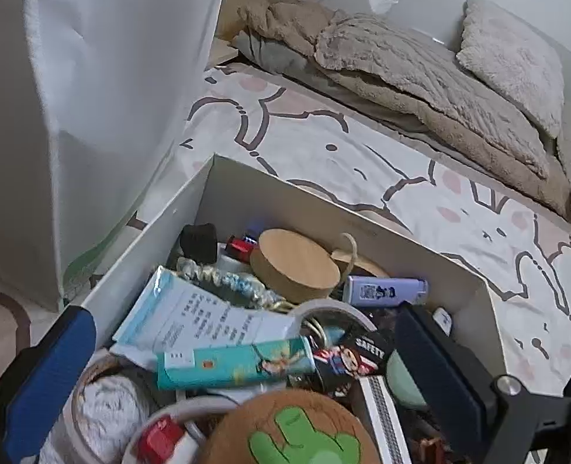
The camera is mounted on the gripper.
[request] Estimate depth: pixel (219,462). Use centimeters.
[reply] 12.3 centimeters
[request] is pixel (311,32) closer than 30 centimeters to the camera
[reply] No
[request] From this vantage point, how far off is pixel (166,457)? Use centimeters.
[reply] 12.4 centimeters
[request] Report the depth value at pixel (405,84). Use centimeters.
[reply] 71.9 centimeters
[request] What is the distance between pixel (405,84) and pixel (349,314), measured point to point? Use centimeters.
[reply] 64.7 centimeters
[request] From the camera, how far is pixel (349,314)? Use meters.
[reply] 0.246 meters
